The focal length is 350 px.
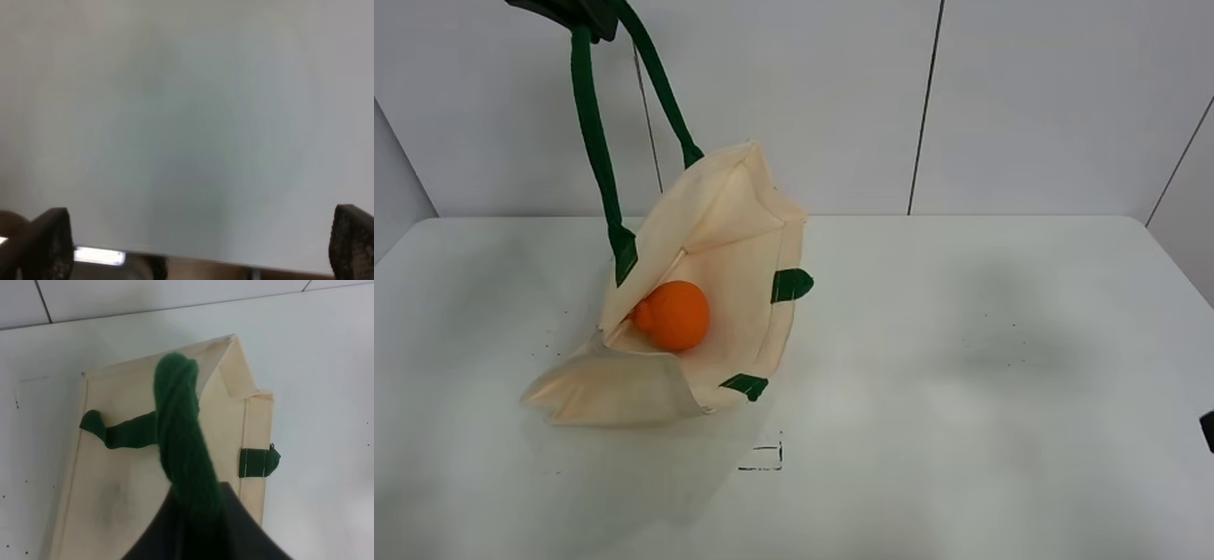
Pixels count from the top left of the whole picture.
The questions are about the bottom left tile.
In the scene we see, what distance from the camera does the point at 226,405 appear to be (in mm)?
427

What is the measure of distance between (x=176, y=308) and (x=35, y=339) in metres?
0.195

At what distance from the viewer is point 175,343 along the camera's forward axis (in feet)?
1.636

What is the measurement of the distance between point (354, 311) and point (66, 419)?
46.4 cm

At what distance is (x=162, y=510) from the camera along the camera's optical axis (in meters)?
0.100

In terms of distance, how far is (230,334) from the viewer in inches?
20.35

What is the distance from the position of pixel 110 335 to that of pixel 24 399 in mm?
138

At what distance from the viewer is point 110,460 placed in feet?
1.343

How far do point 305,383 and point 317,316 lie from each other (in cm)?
11.2

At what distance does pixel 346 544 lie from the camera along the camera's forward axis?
1.593ft

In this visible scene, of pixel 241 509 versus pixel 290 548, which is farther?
pixel 290 548

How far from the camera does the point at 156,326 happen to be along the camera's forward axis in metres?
0.498

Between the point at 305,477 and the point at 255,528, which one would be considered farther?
the point at 305,477

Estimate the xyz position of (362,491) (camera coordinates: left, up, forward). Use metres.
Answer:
(-0.242, -0.098, 0.505)

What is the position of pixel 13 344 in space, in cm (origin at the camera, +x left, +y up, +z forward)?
(22.7, 9.9, 45.8)

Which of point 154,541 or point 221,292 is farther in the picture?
point 221,292

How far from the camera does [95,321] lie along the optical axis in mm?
484

